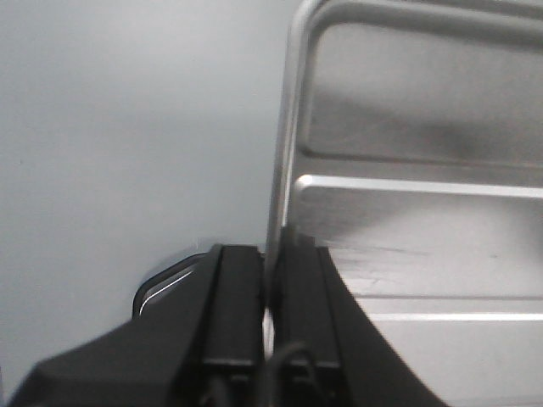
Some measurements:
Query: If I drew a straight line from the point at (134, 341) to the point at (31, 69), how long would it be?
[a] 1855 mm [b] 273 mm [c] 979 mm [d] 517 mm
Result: c
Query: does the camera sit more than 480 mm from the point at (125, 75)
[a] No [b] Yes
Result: b
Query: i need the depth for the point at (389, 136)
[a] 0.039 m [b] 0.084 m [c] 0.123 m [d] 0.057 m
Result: c
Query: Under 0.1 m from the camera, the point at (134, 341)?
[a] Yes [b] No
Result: a
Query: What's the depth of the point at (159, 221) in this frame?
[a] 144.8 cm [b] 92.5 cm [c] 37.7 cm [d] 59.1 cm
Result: b
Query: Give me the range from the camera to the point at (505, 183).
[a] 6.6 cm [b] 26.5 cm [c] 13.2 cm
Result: c
